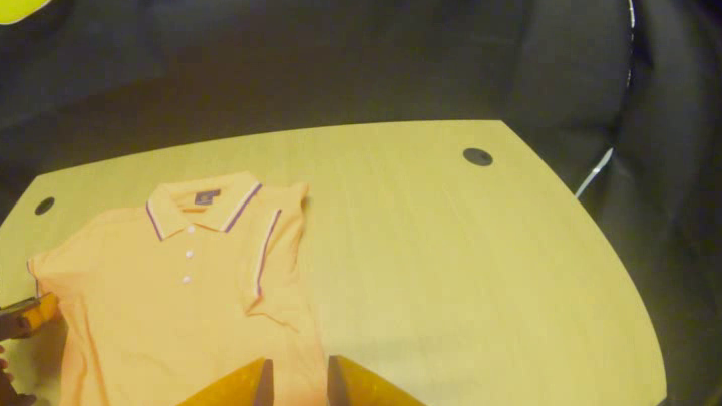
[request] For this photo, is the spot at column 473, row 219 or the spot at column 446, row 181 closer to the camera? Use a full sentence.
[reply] Between the spot at column 473, row 219 and the spot at column 446, row 181, the one closer to the camera is the spot at column 473, row 219.
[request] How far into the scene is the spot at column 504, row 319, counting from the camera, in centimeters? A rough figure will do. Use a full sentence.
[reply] The spot at column 504, row 319 is at a depth of 30 cm.
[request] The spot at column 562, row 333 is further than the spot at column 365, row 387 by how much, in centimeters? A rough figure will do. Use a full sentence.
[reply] The spot at column 562, row 333 is more remote from the camera than the spot at column 365, row 387 by 17 cm.
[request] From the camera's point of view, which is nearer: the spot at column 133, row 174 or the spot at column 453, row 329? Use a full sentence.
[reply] Of the two, the spot at column 133, row 174 and the spot at column 453, row 329, the one nearest the camera is the spot at column 453, row 329.
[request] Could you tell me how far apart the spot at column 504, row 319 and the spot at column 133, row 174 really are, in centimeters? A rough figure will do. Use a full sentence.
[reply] The straight-line distance between the spot at column 504, row 319 and the spot at column 133, row 174 is 66 cm.
